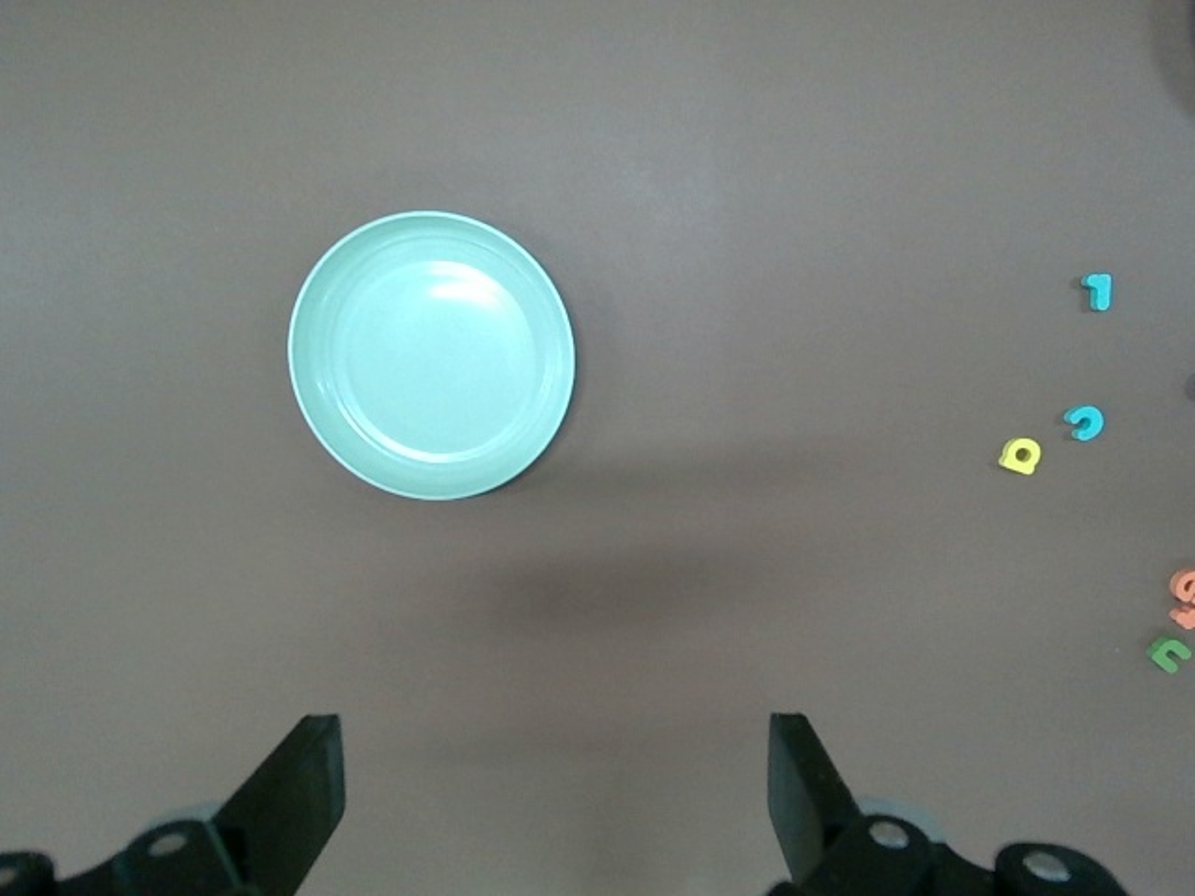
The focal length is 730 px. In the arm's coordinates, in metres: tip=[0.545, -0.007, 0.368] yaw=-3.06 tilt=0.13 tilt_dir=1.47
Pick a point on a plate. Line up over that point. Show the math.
Plate: pixel (434, 355)
Spot straight below the gripper: (600, 432)
Offset right in the image ~ -0.118 m
Offset up in the image ~ 0.059 m
Image right, in the arm's axes = (cos(yaw), sin(yaw)) = (cos(-3.06), sin(-3.06)) = (-0.997, -0.082)
Image up, in the arm's axes = (-sin(yaw), cos(yaw)) = (0.082, -0.997)
Move = offset right * image right + offset up * image up = -0.118 * (-0.997, -0.082) + 0.059 * (0.082, -0.997) = (0.122, -0.049) m
Goal = tip + move = (0.545, -0.007) + (0.122, -0.049) = (0.667, -0.056) m
Distance to move = sqrt(0.122**2 + (-0.049)**2) = 0.131 m
Lined up before moving (within 0.02 m)? 0.131 >= 0.02, so no
